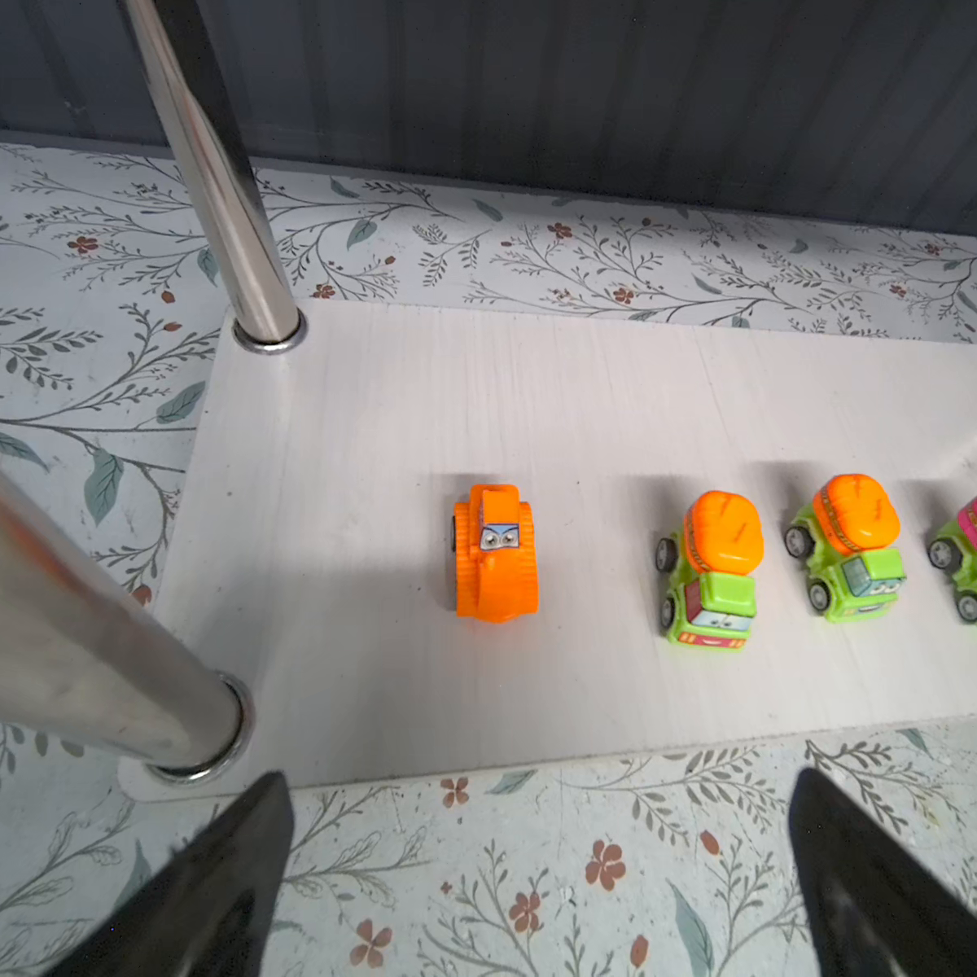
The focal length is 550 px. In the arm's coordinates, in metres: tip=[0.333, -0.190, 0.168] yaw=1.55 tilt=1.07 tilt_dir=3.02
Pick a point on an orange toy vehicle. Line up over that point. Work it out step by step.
Orange toy vehicle: pixel (492, 544)
Going straight down, the gripper lands at: (468, 851)
Error right in the image: about -0.004 m
Error up in the image: about 0.079 m
Image right, in the arm's axes = (cos(yaw), sin(yaw)) = (cos(1.55), sin(1.55)) = (0.021, 1.000)
Image up, in the arm's axes = (-sin(yaw), cos(yaw)) = (-1.000, 0.021)
Move = error right * image right + error up * image up = -0.004 * (0.021, 1.000) + 0.079 * (-1.000, 0.021) = (-0.079, -0.002) m
Goal = tip + move = (0.333, -0.190) + (-0.079, -0.002) = (0.254, -0.192) m
Distance to move = sqrt((-0.079)^2 + (-0.002)^2) = 0.079 m
Lined up before the move (within 0.02 m)? 0.079 >= 0.02, so no
